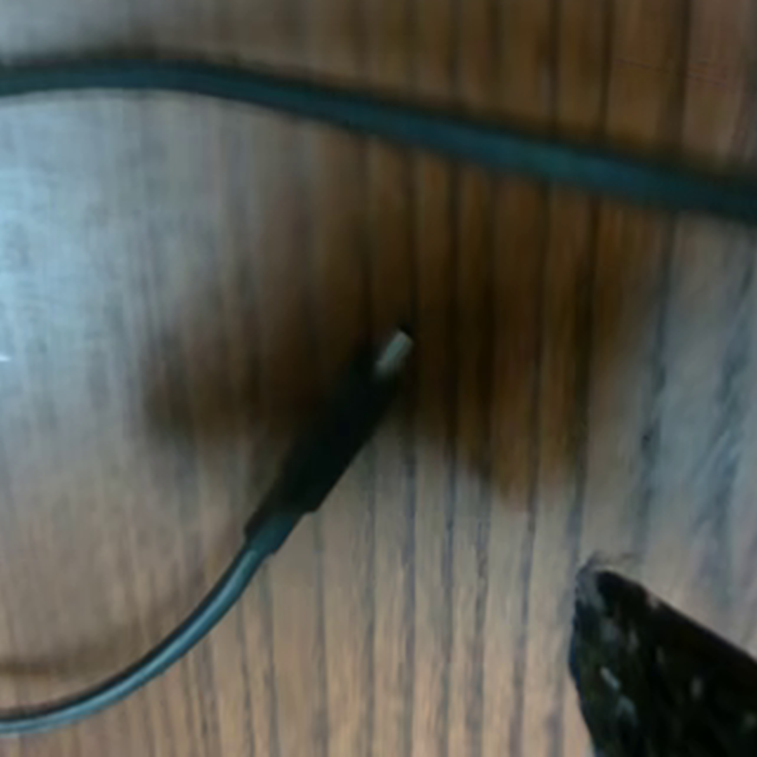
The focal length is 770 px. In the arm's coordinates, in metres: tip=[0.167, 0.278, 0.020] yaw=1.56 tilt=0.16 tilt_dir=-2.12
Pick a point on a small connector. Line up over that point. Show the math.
Small connector: at (328, 446)
Going straight down, the gripper lands at: (294, 484)
Gap right in the image ≈ 0.005 m
Gap up in the image ≈ 0.007 m
Image right, in the arm's axes = (cos(yaw), sin(yaw)) = (cos(1.56), sin(1.56)) = (0.011, 1.000)
Image up, in the arm's axes = (-sin(yaw), cos(yaw)) = (-1.000, 0.011)
Move = gap right × image right + gap up × image up = 0.005 × (0.011, 1.000) + 0.007 × (-1.000, 0.011) = (-0.007, 0.005) m
Target = tip + move = (0.167, 0.278) + (-0.007, 0.005) = (0.160, 0.283) m
Length of the move = √((-0.007)² + 0.005²) = 0.009 m
Already lined up (within 0.02 m)? 0.009 < 0.02, so yes
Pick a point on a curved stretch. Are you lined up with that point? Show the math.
Curved stretch: at (628, 178)
Going straight down, the gripper lands at: (294, 484)
Gap right in the image ≈ 0.041 m
Gap up in the image ≈ 0.049 m
Image right, in the arm's axes = (cos(yaw), sin(yaw)) = (cos(1.56), sin(1.56)) = (0.011, 1.000)
Image up, in the arm's axes = (-sin(yaw), cos(yaw)) = (-1.000, 0.011)
Move = gap right × image right + gap up × image up = 0.041 × (0.011, 1.000) + 0.049 × (-1.000, 0.011) = (-0.049, 0.042) m
Target = tip + move = (0.167, 0.278) + (-0.049, 0.042) = (0.118, 0.320) m
Length of the move = √((-0.049)² + 0.042²) = 0.065 m
Lined up (within 0.02 m)? 0.065 ≥ 0.02, so no
